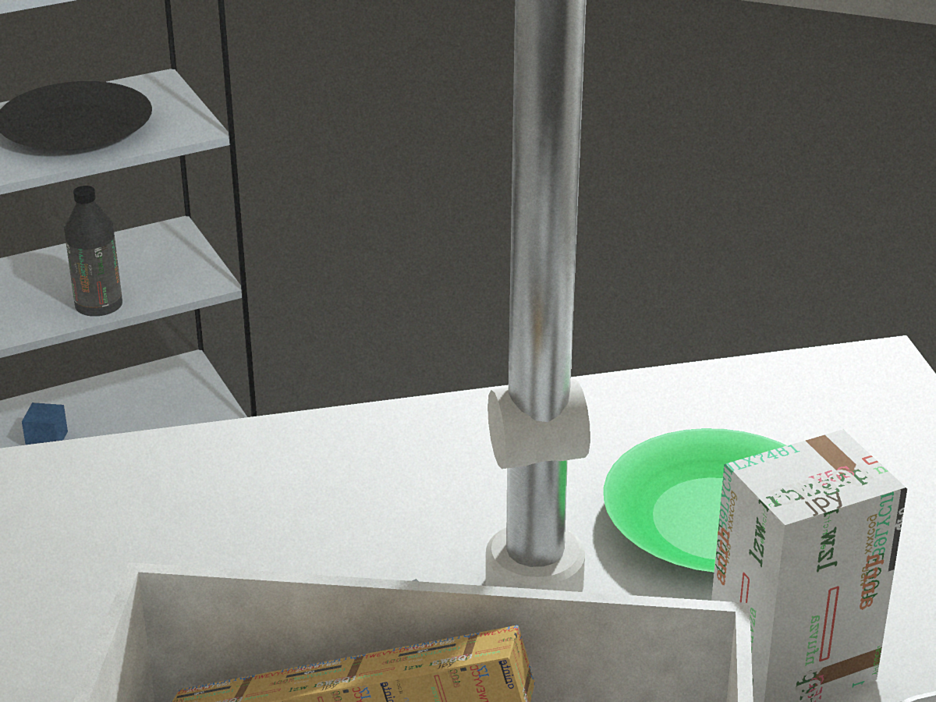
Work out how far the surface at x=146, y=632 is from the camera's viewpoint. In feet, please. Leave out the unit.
3.8
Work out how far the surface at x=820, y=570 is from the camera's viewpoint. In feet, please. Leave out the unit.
3.8
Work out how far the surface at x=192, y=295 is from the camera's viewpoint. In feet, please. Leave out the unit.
9.1
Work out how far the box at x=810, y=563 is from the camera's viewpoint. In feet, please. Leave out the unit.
3.7
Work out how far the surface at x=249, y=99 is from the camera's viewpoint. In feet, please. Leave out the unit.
12.9
